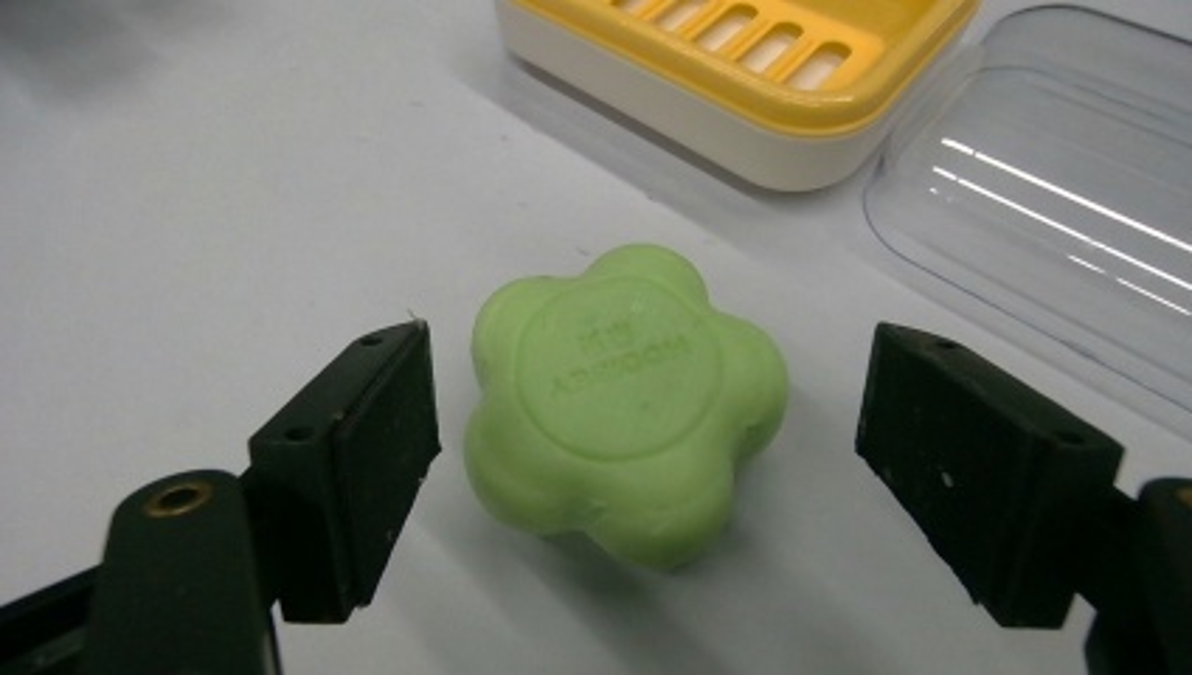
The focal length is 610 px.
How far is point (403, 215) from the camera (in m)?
0.18
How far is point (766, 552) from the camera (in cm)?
12.8
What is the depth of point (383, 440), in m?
0.08
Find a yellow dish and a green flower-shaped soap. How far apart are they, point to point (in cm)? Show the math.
Yellow dish: pixel (732, 85), depth ≈ 15.2 cm
Green flower-shaped soap: pixel (628, 403), depth ≈ 10.9 cm
Difference in the image plane ≈ 8.0 cm
Depth difference = 15.2 - 10.9 = 4.3 cm
Distance = √(difference in the image plane² + depth difference²) = √(8.0² + 4.3²) = 9.1 cm
